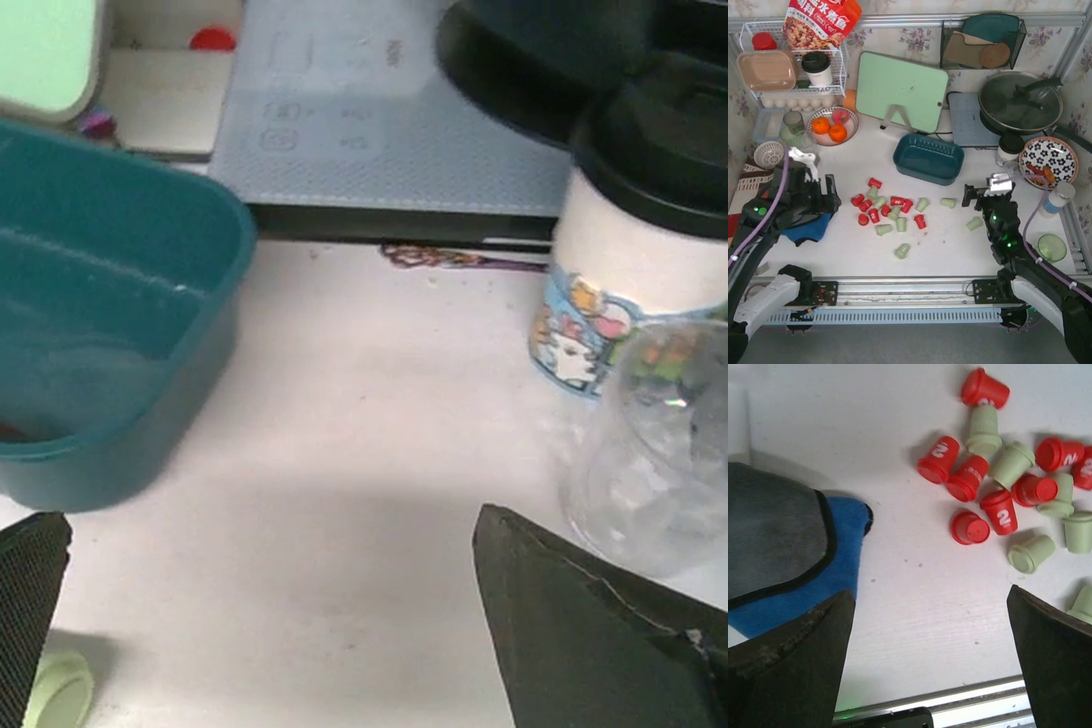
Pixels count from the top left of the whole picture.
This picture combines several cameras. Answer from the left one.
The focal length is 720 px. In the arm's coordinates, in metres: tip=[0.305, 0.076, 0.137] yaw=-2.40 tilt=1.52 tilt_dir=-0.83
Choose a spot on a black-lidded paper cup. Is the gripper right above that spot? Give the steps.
Black-lidded paper cup: pixel (632, 238)
Going straight down, the gripper lands at: (266, 710)
Offset right in the image: about 0.132 m
Offset up in the image: about 0.135 m
Image right, in the arm's axes = (cos(yaw), sin(yaw)) = (cos(-2.40), sin(-2.40)) = (-0.737, -0.675)
Image up, in the arm's axes = (-sin(yaw), cos(yaw)) = (0.675, -0.737)
Move = offset right * image right + offset up * image up = 0.132 * (-0.737, -0.675) + 0.135 * (0.675, -0.737) = (-0.006, -0.189) m
Target = tip + move = (0.305, 0.076) + (-0.006, -0.189) = (0.299, -0.113) m
Length of the move = sqrt((-0.006)^2 + (-0.189)^2) = 0.189 m
Lined up (within 0.02 m)? 0.189 >= 0.02, so no
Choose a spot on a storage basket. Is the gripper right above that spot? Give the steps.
Storage basket: pixel (102, 440)
Going straight down, the gripper lands at: (266, 710)
Offset right in the image: about -0.053 m
Offset up in the image: about 0.069 m
Image right, in the arm's axes = (cos(yaw), sin(yaw)) = (cos(-2.40), sin(-2.40)) = (-0.737, -0.675)
Image up, in the arm's axes = (-sin(yaw), cos(yaw)) = (0.675, -0.737)
Move = offset right * image right + offset up * image up = -0.053 * (-0.737, -0.675) + 0.069 * (0.675, -0.737) = (0.086, -0.015) m
Target = tip + move = (0.305, 0.076) + (0.086, -0.015) = (0.391, 0.061) m
Length of the move = sqrt(0.086^2 + (-0.015)^2) = 0.087 m
Lined up (within 0.02 m)? 0.087 >= 0.02, so no
